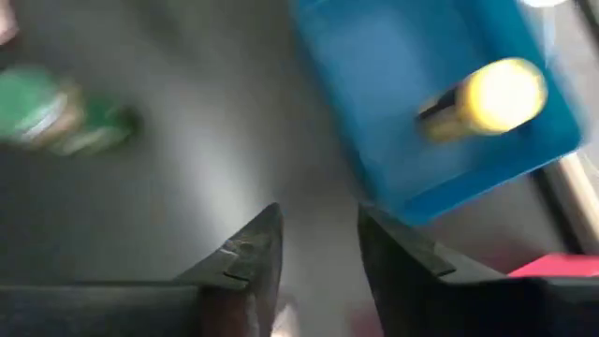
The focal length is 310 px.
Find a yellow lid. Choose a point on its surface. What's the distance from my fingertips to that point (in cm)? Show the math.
Where the fingertips would meet: at (328, 220), depth: about 10.9 cm
Yellow lid: at (502, 97), depth: about 21.7 cm
Forward = object depth - fingertip depth = 21.7 - 10.9 = 10.8 cm
Right of the fingertips: about 13.5 cm
Down from the fingertips: about -6.8 cm
Distance = sqrt(forward^2 + right^2 + down^2) = sqrt(10.8^2 + 13.5^2 + (-6.8)^2) = 18.6 cm
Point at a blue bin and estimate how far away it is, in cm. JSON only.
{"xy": [394, 50], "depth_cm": 33.1}
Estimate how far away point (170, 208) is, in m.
0.319
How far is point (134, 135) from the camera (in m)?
0.322
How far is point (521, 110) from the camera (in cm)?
21.5
